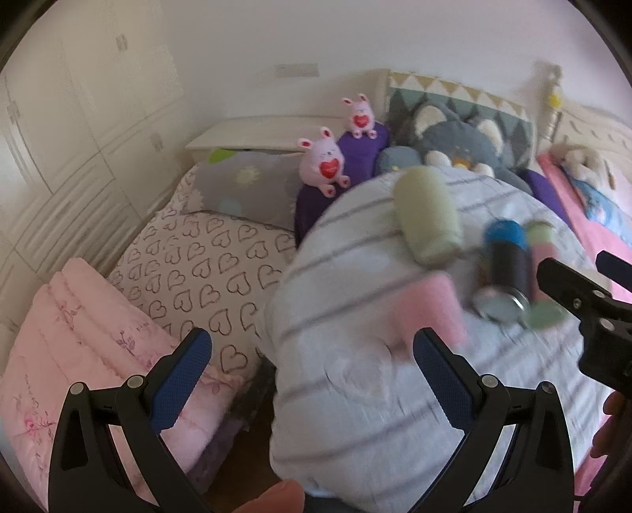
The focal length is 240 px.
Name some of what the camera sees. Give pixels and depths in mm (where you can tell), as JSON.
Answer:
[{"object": "pink cup", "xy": [429, 312], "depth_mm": 178}, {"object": "heart-print bed", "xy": [198, 272], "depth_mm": 844}, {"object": "folded pink quilt", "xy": [79, 347]}]

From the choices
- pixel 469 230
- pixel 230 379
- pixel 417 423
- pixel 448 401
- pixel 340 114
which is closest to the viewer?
pixel 448 401

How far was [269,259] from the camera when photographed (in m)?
0.847

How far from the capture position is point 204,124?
150.6cm

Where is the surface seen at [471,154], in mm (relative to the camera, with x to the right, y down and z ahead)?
(576, -381, 672)

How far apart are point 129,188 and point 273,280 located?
1.282m

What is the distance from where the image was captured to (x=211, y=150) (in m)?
1.194

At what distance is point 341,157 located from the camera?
572 mm

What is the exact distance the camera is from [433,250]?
23.8 centimetres

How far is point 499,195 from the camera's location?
13.11 inches

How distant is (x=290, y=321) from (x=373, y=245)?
0.134 metres

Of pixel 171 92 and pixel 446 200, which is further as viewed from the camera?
pixel 171 92

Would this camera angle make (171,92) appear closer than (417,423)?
No

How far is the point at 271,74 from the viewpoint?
1.069 m

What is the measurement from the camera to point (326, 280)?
26.5 centimetres

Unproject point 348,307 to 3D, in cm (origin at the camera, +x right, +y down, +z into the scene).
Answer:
(3.8, 4.8, 24.1)

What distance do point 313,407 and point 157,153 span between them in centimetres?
179.7

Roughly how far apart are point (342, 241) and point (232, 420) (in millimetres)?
511
